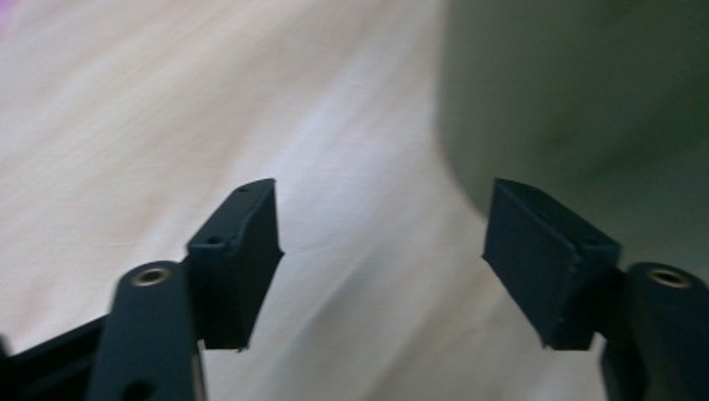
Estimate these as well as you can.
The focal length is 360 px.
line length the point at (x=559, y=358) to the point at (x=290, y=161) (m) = 0.124
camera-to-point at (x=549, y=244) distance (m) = 0.078
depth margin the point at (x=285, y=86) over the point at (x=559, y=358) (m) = 0.063
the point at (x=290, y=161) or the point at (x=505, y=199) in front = point at (x=505, y=199)
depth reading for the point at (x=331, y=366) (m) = 0.120
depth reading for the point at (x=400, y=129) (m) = 0.165
